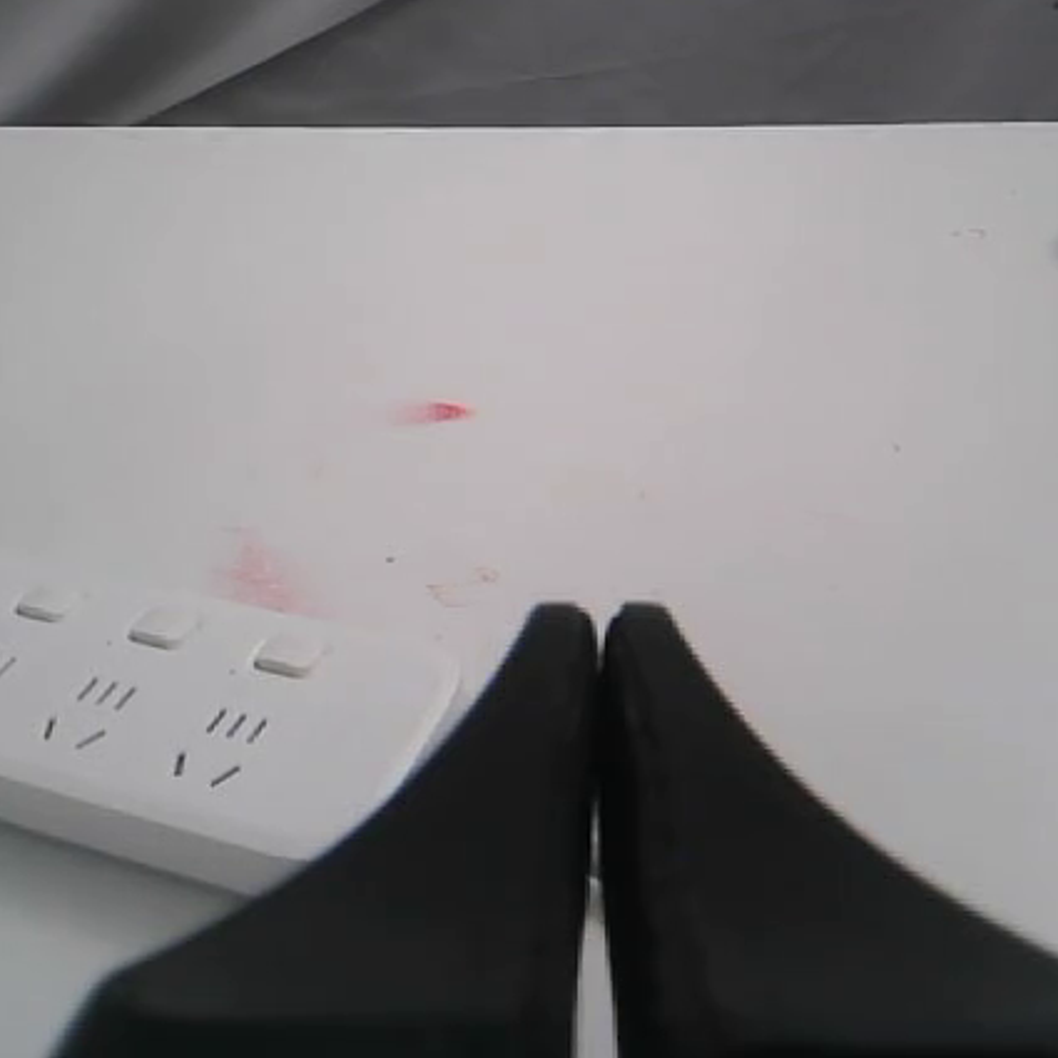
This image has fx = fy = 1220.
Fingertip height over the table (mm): 168
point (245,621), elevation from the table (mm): 29
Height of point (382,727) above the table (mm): 31
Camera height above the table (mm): 263
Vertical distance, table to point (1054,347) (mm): 0
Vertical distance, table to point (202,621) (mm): 29
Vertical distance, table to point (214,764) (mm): 30
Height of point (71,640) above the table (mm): 29
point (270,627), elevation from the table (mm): 30
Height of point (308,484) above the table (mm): 0
